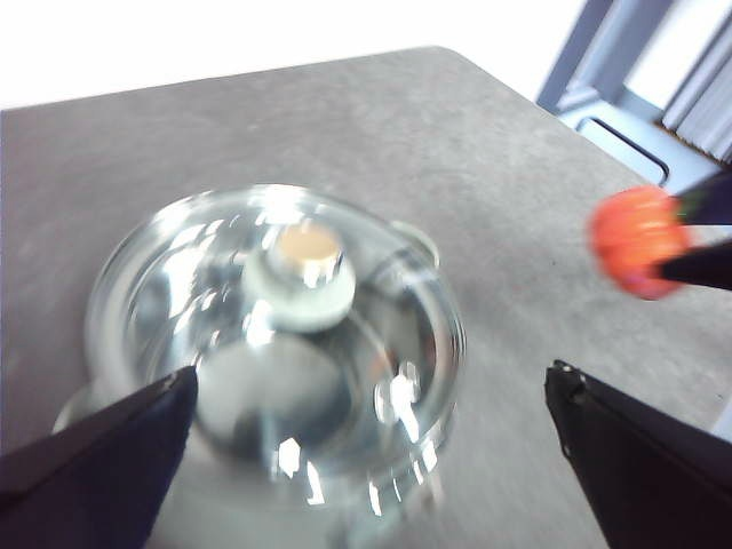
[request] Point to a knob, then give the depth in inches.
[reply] column 301, row 269, 12.0in
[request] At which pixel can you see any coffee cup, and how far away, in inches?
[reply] I'd need a view that shows the coffee cup, and this one doesn't.
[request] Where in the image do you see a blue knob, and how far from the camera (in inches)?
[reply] I can't find the blue knob in this picture.
